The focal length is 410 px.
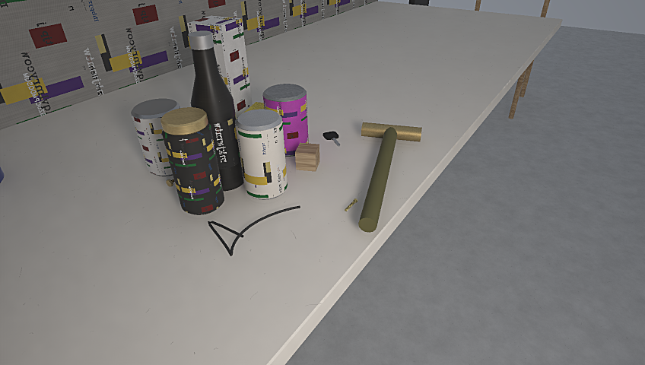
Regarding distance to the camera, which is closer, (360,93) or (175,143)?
(175,143)

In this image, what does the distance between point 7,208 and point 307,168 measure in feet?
1.50

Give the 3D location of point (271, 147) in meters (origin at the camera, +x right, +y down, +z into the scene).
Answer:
(-0.072, -0.048, 0.565)

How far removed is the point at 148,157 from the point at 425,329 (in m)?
0.93

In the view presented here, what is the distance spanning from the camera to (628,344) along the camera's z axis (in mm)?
1143

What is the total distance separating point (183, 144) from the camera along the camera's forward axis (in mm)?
515

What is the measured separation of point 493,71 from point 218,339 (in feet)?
3.22

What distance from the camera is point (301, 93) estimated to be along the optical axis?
2.218ft

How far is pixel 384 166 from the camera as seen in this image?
25.17 inches

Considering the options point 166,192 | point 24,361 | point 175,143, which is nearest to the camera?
point 24,361

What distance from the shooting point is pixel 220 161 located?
60.5 cm

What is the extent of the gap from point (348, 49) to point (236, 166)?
783mm

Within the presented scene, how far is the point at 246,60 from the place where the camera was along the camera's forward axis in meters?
0.82

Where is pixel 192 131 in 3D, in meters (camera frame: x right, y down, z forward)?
(-0.165, -0.064, 0.513)

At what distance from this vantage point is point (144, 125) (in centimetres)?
61.9

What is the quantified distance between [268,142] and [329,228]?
0.475ft

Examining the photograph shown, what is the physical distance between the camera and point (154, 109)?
2.065 feet

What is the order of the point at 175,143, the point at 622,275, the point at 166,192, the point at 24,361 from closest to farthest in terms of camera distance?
1. the point at 24,361
2. the point at 175,143
3. the point at 166,192
4. the point at 622,275

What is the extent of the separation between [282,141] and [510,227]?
1285mm

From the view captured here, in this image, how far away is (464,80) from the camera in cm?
102.0

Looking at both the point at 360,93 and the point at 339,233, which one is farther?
the point at 360,93

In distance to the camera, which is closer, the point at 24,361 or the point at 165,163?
the point at 24,361

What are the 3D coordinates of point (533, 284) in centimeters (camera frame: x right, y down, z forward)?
(69.3, 33.6, 133.2)
